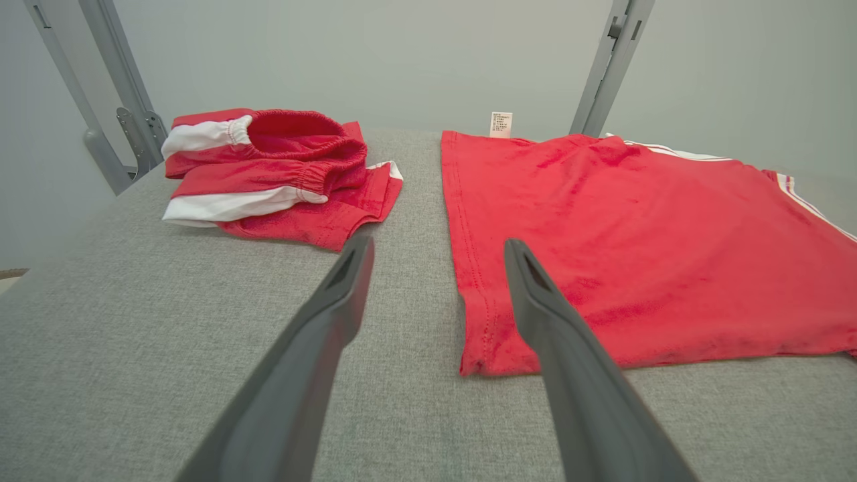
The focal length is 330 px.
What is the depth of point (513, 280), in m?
0.09
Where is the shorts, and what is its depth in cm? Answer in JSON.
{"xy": [274, 175], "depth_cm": 22.6}
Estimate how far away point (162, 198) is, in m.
0.29
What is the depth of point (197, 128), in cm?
23.9
